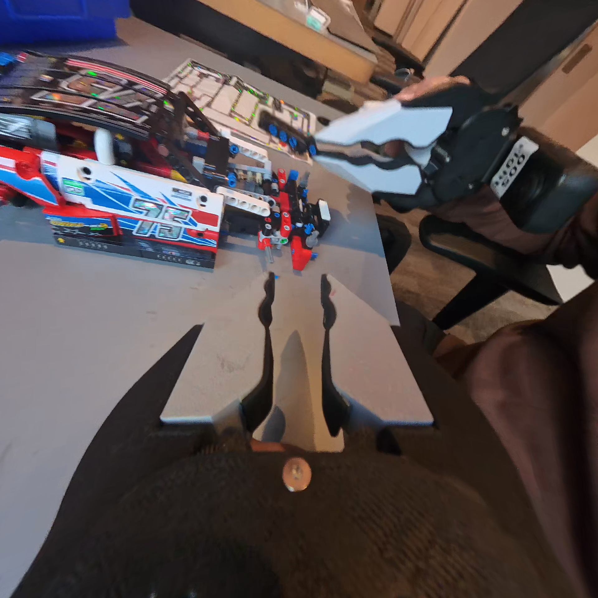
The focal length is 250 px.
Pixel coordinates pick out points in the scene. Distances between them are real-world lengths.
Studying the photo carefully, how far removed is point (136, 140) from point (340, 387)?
21.1 centimetres

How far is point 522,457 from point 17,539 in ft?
0.947

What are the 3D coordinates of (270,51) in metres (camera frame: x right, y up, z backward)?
(-0.049, 0.425, -0.431)

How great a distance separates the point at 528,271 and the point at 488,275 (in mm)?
76

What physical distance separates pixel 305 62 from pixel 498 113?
41.1 centimetres

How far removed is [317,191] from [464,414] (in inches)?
11.32

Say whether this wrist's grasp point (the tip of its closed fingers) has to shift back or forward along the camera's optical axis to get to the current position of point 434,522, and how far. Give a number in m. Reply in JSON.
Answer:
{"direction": "back", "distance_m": 0.109}

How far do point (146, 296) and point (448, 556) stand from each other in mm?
182

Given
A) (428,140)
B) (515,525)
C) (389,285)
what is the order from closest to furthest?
(515,525)
(428,140)
(389,285)

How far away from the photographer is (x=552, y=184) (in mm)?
155

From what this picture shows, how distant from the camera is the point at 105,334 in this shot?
0.146 metres

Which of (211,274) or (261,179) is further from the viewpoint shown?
(261,179)

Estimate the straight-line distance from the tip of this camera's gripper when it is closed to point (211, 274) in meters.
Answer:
0.077

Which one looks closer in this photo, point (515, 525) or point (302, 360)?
point (515, 525)

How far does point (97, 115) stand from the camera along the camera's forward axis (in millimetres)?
136

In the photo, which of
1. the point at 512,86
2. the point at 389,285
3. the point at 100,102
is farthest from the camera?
the point at 512,86

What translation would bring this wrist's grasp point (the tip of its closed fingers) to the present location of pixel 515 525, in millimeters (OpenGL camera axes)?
(40, -57, 106)

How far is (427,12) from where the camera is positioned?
4.630 m

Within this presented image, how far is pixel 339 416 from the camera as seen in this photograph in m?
0.072

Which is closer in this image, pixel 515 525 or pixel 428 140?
pixel 515 525

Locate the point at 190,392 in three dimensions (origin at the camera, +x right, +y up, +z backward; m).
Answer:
(-0.030, -0.026, -0.070)

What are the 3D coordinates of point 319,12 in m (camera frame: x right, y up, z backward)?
(0.032, 0.451, -0.395)

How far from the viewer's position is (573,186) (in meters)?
0.150

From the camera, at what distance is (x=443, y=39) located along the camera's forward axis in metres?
4.136

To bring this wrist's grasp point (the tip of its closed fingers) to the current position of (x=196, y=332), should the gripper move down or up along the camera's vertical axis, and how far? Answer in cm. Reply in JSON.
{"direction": "down", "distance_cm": 2.7}

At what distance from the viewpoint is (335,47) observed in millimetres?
401

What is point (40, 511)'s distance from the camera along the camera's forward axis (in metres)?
0.104
